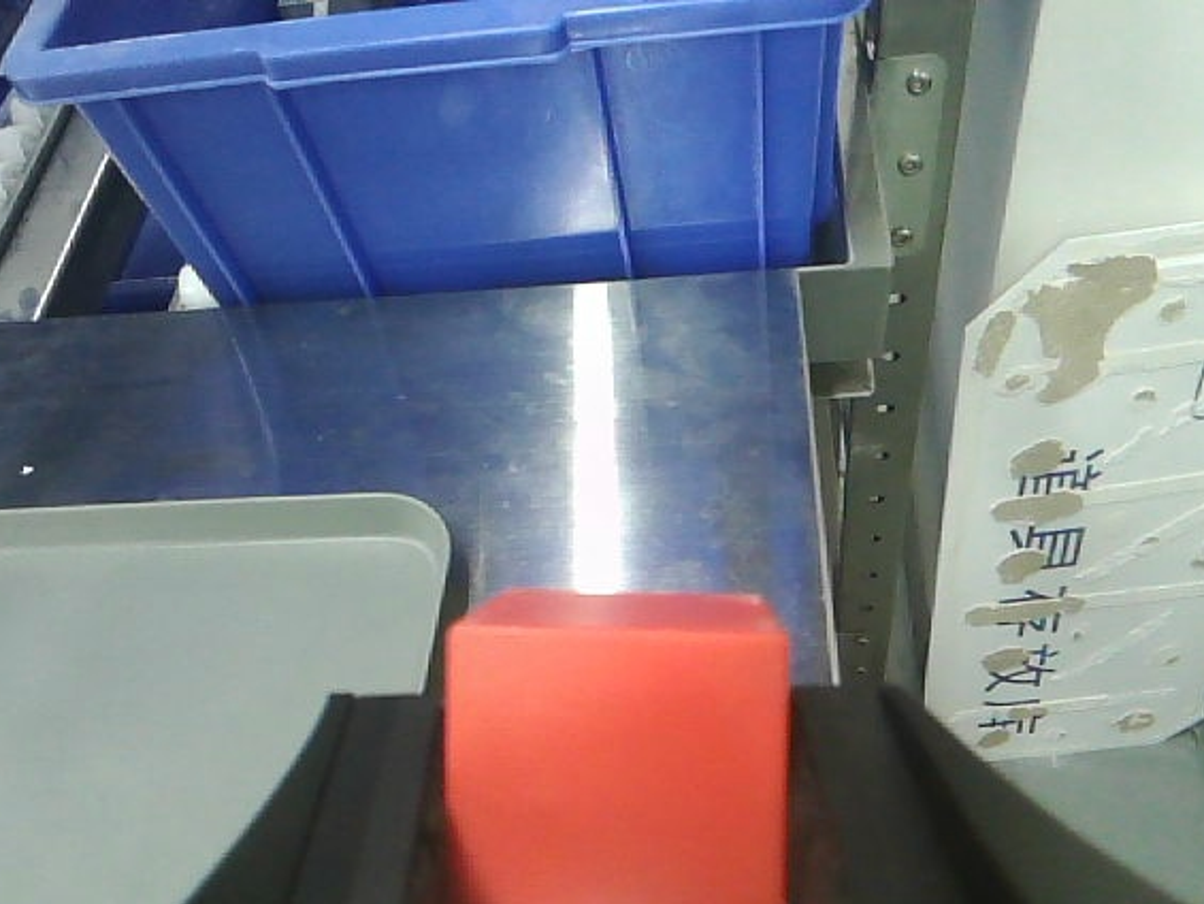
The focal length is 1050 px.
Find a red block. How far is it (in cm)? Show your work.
Pixel: (616, 725)
Edges: (445, 780), (786, 783)
Span in pixels = √((786 − 445)² + (783 − 780)²) = 341 px
True span ≈ 3.3 cm
Depth = focal length × true span ÷ span in pixels = 1050 × 3.3 ÷ 341 = 10.2 cm
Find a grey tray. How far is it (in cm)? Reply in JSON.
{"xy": [137, 662], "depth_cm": 39.3}
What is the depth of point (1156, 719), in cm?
114.1
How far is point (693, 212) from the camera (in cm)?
49.0
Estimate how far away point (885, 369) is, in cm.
72.8
